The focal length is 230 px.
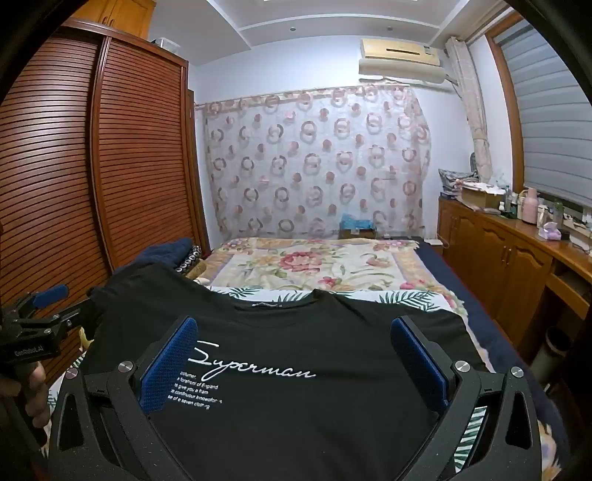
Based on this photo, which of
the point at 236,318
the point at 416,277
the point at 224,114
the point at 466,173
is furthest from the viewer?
the point at 224,114

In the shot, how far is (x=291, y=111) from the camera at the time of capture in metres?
1.888

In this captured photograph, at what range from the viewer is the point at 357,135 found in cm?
187.5

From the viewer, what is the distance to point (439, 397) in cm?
5.4

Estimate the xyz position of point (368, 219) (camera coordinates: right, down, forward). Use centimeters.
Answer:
(71.2, -31.0, 210.8)

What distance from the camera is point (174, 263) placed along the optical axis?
435 millimetres

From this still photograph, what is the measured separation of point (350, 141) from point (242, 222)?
136.8 cm

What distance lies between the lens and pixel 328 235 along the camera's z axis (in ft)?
7.350

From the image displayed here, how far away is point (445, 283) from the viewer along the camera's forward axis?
0.892 meters

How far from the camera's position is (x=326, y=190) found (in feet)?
6.905

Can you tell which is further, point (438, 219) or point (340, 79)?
point (438, 219)

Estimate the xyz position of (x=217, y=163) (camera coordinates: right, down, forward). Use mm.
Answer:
(-797, -912, 2162)

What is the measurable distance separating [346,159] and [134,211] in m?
1.790

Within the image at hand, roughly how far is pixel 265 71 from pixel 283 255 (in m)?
1.892

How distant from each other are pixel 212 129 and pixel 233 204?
2.811 feet

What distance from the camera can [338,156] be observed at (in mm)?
1978

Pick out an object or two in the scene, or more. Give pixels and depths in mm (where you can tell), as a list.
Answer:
- bed (436, 255): 1197 mm
- air conditioner (401, 56)
- slatted wardrobe (74, 167)

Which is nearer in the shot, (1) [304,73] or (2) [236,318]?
(2) [236,318]
